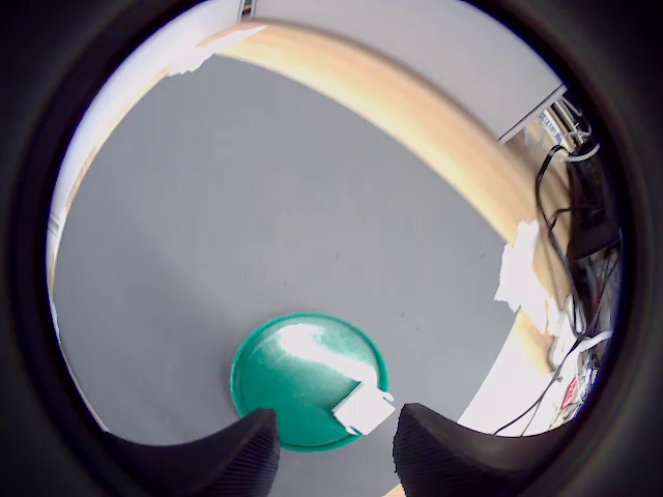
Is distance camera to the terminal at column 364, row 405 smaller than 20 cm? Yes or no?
Yes
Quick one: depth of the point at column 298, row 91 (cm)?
17.8 cm
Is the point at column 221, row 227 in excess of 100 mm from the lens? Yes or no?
Yes
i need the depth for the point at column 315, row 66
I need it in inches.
7.4 in
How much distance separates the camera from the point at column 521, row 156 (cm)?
21.4 cm
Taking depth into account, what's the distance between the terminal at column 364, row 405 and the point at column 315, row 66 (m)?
0.245 m
